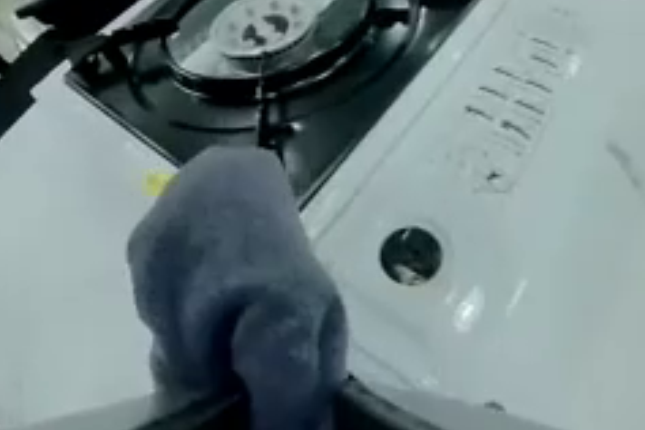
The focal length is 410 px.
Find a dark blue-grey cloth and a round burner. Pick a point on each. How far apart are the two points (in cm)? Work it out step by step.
Dark blue-grey cloth: at (240, 306), depth ≈ 9.8 cm
Round burner: at (265, 23), depth ≈ 25.3 cm
Offset in the image plane ≈ 13.3 cm
Depth offset = 25.3 - 9.8 = 15.5 cm
Straight-line distance = √(offset in the image plane² + depth offset²) = √(13.3² + 15.5²) = 20.4 cm
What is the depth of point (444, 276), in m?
0.14
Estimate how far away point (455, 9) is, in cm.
21.3
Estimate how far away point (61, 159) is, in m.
0.34
